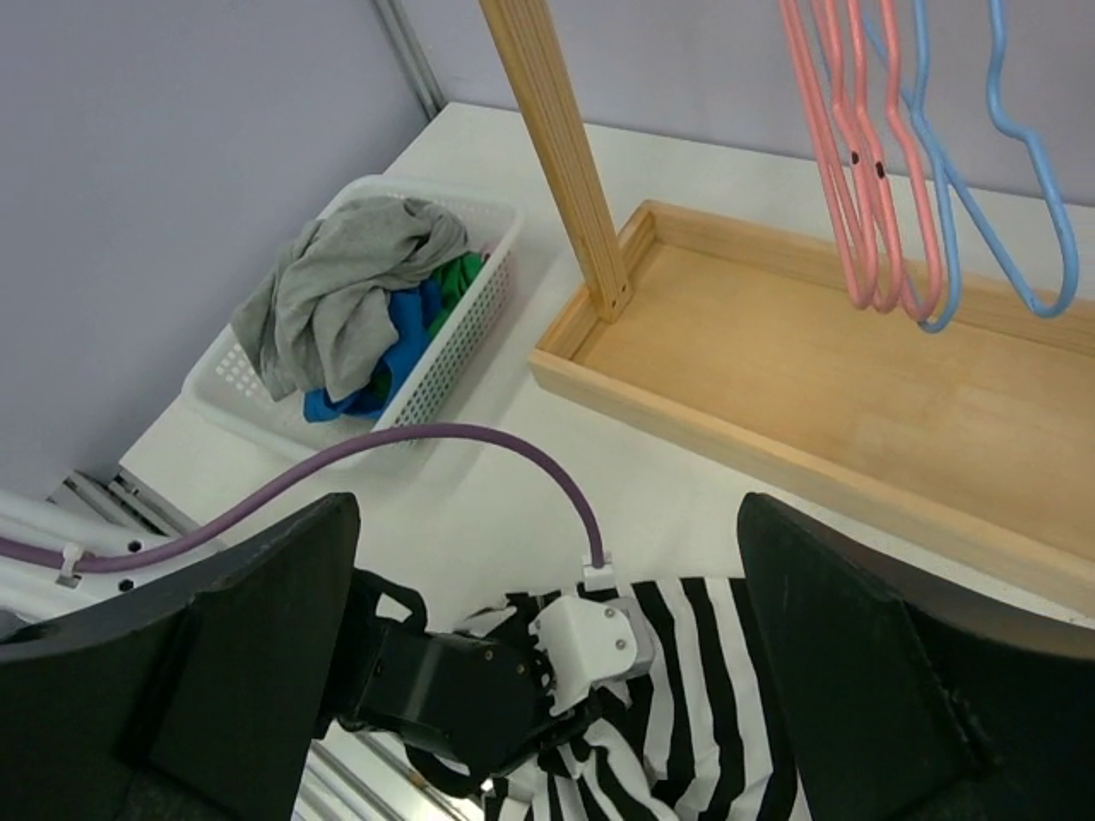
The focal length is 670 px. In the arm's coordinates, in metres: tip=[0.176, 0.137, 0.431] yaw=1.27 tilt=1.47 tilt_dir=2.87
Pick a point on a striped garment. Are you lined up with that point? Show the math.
Striped garment: at (690, 743)
Spot straight below the gripper: (703, 750)
Offset right in the picture ~ -0.008 m
Offset up in the picture ~ 0.004 m
Picture right, in the arm's axes = (cos(yaw), sin(yaw)) = (cos(1.27), sin(1.27)) = (0.296, 0.955)
Picture up, in the arm's axes = (-sin(yaw), cos(yaw)) = (-0.955, 0.296)
Move = offset right * picture right + offset up * picture up = -0.008 * (0.296, 0.955) + 0.004 * (-0.955, 0.296) = (-0.006, -0.006) m
Target = tip + move = (0.176, 0.137) + (-0.006, -0.006) = (0.170, 0.131) m
Length of the move = sqrt((-0.006)**2 + (-0.006)**2) = 0.008 m
Lined up (within 0.02 m)? 0.008 < 0.02, so yes
